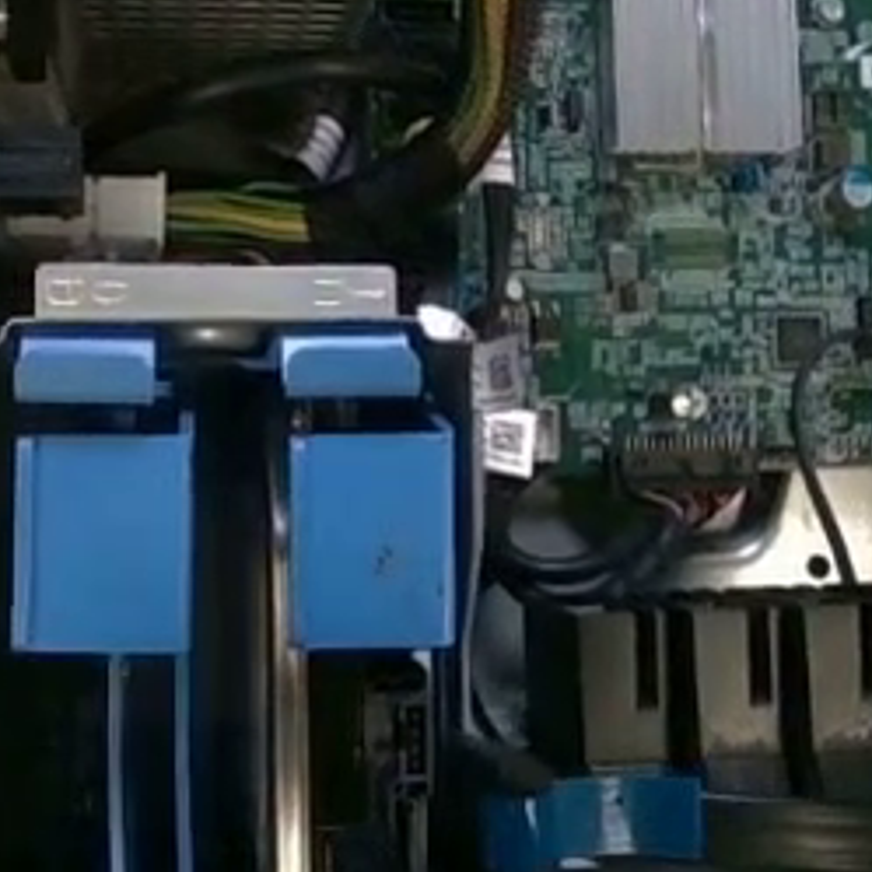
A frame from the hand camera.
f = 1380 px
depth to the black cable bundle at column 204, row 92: 226mm.
